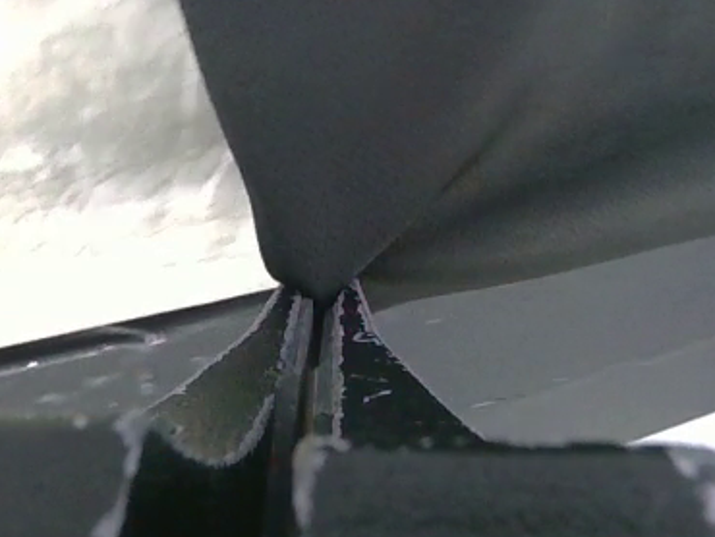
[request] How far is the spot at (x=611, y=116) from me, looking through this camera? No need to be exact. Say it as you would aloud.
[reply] twenty-three centimetres
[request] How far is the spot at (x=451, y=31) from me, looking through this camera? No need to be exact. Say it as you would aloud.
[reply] twenty centimetres
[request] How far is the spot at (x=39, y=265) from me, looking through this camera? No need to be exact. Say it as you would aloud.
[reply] twenty centimetres
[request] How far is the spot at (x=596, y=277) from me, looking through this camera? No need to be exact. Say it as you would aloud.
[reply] twenty-eight centimetres
